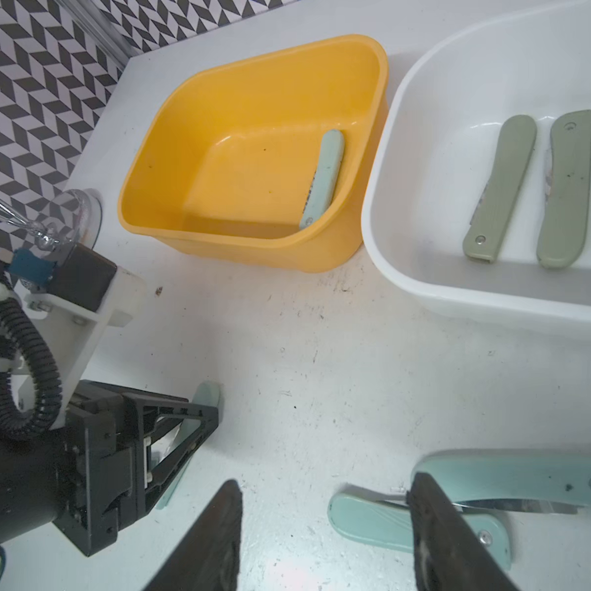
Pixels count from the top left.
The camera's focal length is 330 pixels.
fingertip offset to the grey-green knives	158 millimetres to the right, 57 millimetres up and 151 millimetres forward.
